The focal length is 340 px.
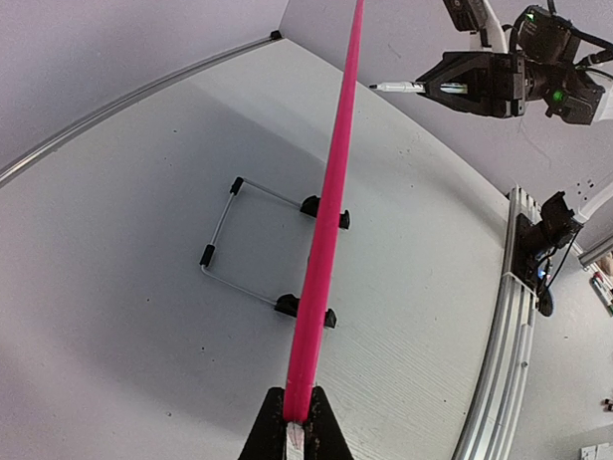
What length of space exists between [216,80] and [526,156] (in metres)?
0.725

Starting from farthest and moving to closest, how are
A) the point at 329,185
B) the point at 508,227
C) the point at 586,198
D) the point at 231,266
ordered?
the point at 508,227, the point at 586,198, the point at 231,266, the point at 329,185

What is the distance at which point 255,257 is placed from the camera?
1.396ft

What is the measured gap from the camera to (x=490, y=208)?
686 mm

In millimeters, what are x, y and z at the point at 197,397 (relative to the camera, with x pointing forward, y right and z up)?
(312, -113, -176)

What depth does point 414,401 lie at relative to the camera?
1.271 ft

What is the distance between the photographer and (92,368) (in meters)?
0.285

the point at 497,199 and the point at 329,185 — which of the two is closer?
the point at 329,185

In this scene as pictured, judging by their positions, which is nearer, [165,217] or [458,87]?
[458,87]

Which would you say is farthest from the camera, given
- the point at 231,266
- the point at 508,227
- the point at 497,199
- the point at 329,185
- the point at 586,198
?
the point at 497,199

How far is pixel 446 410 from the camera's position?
39.3 cm

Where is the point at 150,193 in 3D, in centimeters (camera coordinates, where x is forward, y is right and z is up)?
(42.0, -20.9, 4.8)

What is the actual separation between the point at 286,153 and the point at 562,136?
636 mm

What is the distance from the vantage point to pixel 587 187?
0.480 m

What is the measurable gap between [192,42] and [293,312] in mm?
540

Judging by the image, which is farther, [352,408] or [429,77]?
[352,408]

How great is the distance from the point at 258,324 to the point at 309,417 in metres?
0.318

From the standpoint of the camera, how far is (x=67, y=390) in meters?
0.261

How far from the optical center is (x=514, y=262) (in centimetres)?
59.4

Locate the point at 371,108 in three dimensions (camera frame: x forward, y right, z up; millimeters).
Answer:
(724, 148, 275)

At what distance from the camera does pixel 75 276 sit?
32.7cm

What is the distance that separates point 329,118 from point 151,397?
56.2 cm

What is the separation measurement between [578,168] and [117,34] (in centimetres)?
98.5
